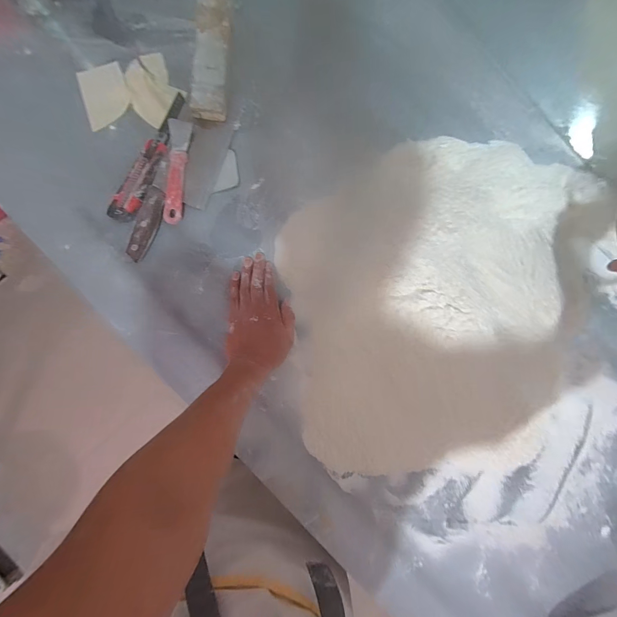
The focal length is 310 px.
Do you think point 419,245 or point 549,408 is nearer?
point 419,245

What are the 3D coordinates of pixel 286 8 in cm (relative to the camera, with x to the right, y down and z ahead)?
(-3.8, -51.7, 54.0)

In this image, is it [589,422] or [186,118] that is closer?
[186,118]

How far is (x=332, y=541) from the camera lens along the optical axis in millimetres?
548

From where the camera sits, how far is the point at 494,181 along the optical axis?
0.53m

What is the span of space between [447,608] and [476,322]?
1.690 ft

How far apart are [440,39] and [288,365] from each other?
62.6 cm

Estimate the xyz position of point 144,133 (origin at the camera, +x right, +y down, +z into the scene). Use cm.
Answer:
(-27.4, -29.3, 52.8)

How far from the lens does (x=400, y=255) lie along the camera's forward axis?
493 mm

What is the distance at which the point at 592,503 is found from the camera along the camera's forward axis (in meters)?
0.58

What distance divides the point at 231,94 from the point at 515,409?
71.1 cm

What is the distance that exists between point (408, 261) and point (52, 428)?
169.7 centimetres

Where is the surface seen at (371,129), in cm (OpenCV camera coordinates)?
(11.3, -31.9, 55.8)

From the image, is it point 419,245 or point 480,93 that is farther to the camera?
point 480,93

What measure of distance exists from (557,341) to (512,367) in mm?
109

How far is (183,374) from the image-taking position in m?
0.53

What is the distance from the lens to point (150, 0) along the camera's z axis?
0.55 meters

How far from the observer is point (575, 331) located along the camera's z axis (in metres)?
0.57

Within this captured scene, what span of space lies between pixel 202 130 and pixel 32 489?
1.70 metres

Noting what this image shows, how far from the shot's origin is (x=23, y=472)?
1359 mm

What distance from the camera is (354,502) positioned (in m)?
0.55
